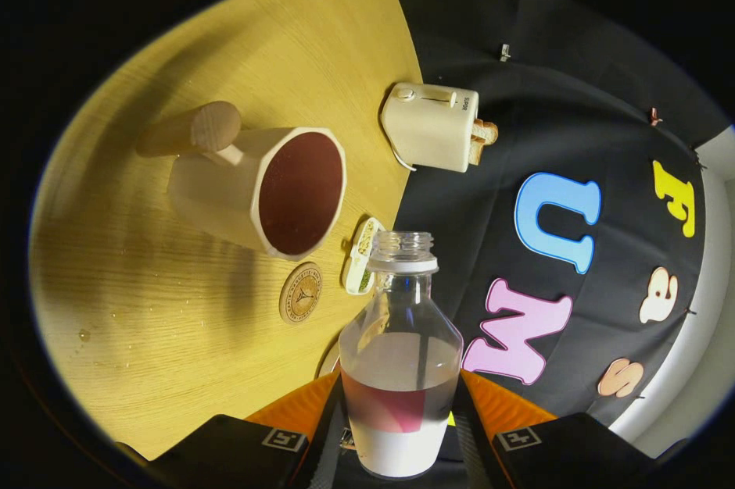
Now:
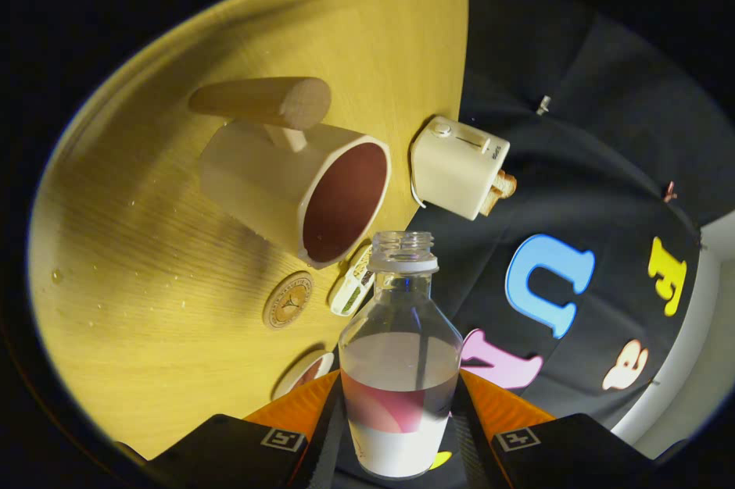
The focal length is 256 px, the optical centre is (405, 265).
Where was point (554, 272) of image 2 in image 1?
[562, 207]
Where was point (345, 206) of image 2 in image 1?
[306, 197]
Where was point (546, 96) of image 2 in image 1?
[505, 44]
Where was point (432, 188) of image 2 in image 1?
[414, 151]
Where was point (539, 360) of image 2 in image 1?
[568, 300]
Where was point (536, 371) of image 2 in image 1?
[567, 312]
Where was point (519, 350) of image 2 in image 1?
[546, 292]
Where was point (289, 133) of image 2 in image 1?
[220, 152]
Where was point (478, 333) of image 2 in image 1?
[500, 283]
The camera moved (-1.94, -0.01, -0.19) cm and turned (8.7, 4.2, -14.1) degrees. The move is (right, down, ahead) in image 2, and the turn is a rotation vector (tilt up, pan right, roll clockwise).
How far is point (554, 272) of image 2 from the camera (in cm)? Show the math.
Same point in image 1: (562, 207)
Lens distortion: too large to triangulate
Depth by eye ≈ 68.9 cm
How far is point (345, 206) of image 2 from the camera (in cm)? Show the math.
Same point in image 1: (306, 197)
Lens distortion: too large to triangulate
Depth by eye ≈ 14.0 cm
